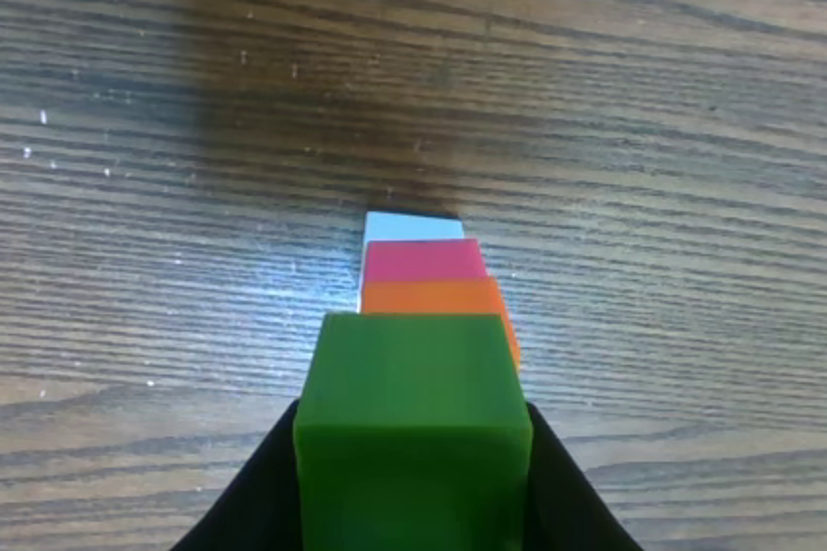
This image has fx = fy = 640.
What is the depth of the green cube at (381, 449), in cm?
7.4
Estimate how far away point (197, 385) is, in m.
0.189
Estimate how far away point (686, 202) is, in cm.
17.3
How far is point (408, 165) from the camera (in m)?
0.167
